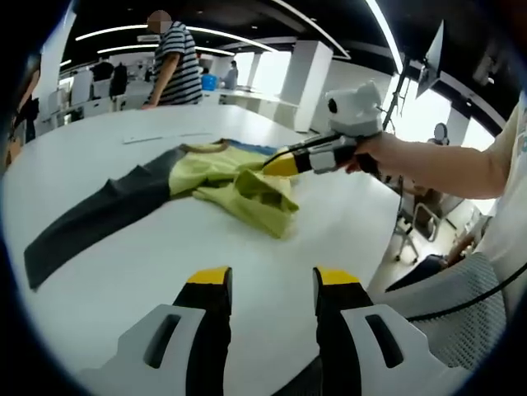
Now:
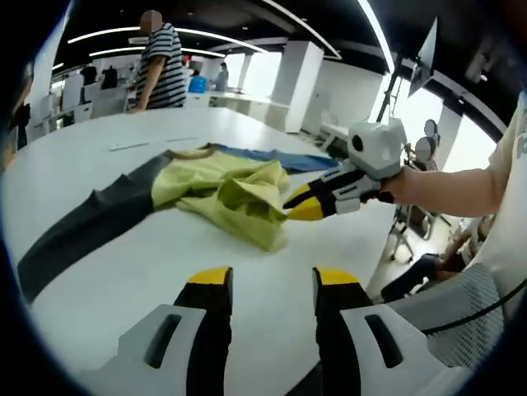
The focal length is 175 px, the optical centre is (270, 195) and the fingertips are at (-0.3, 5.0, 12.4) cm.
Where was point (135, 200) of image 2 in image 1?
[151, 189]
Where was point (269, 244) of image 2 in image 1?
[281, 232]
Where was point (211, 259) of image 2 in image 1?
[224, 247]
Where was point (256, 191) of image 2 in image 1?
[270, 182]
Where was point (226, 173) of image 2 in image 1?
[240, 166]
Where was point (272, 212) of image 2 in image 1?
[284, 202]
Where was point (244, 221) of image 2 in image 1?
[258, 209]
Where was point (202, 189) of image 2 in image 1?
[218, 180]
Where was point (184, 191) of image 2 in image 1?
[200, 181]
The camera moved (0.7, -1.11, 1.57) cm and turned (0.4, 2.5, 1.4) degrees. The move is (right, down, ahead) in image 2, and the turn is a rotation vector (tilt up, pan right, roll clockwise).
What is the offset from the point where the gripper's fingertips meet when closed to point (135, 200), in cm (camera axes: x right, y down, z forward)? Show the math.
Same point in image 1: (151, 189)
Lens distortion: too large to triangulate
Depth ≈ 19.9 cm
Right of the camera ≈ -19.8 cm
Down from the camera ≈ 0.7 cm
Offset = (right, down, depth) - fingertips = (-19.8, 0.7, 19.9) - (-0.3, 5.0, 12.4) = (-19.5, -4.3, 7.5) cm
Would the fingertips close on that exact spot? no
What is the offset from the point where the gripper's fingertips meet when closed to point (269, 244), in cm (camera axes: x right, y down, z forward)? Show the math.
Same point in image 1: (281, 232)
Lens distortion: too large to triangulate
Depth ≈ 21.3 cm
Right of the camera = (x - centre x) · depth / focal length = (269 - 270) · 21.3 / 175 = -0.1 cm
Down from the camera = (y - centre y) · depth / focal length = (244 - 195) · 21.3 / 175 = 6.0 cm
Offset = (right, down, depth) - fingertips = (-0.1, 6.0, 21.3) - (-0.3, 5.0, 12.4) = (0.2, 1.0, 8.9) cm
Would the fingertips close on that exact spot? no
